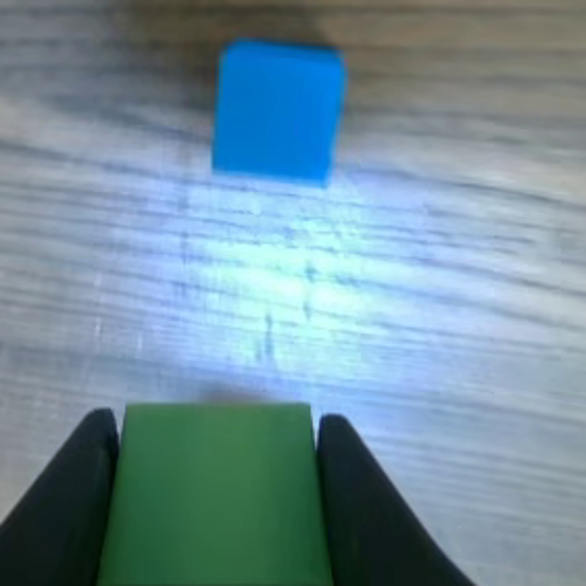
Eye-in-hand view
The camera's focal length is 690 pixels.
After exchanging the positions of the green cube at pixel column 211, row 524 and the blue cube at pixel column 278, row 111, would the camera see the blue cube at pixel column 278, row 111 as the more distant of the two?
no
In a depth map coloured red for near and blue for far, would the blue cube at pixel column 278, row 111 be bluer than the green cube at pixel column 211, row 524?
yes
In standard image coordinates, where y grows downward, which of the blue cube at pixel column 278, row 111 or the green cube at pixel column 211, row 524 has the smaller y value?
the blue cube
